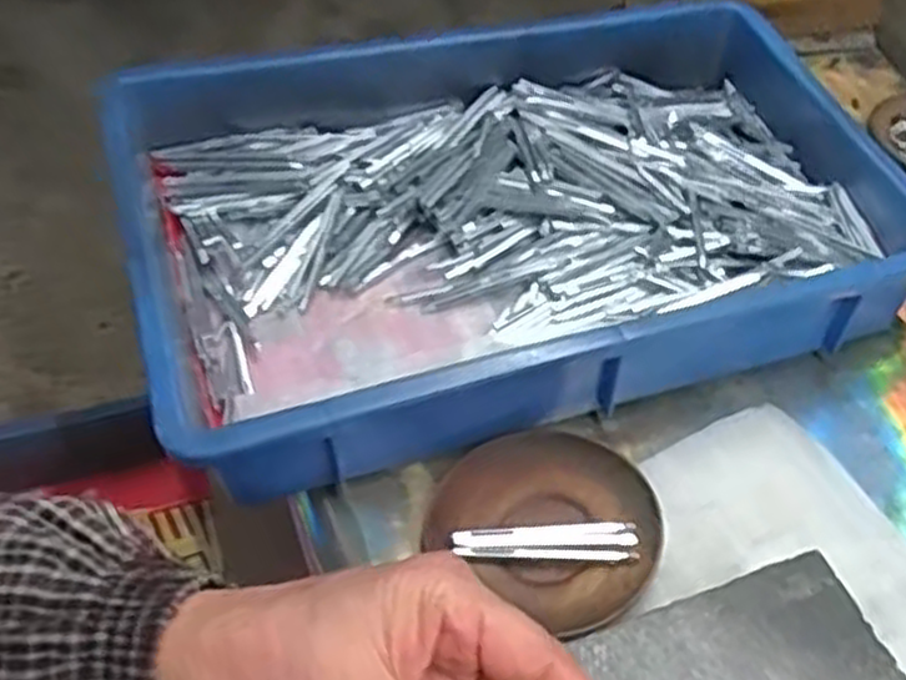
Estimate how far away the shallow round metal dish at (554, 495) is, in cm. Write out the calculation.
Endpoints: (455, 462), (647, 589)
Physical size ≈ 11.6 cm
Size in the image = √((647 − 455)² + (589 − 462)²) = 230 px
Focal length ≈ 930 px
Depth = focal length × physical size ÷ size in the image = 930 × 11.6 ÷ 230 = 46.9 cm
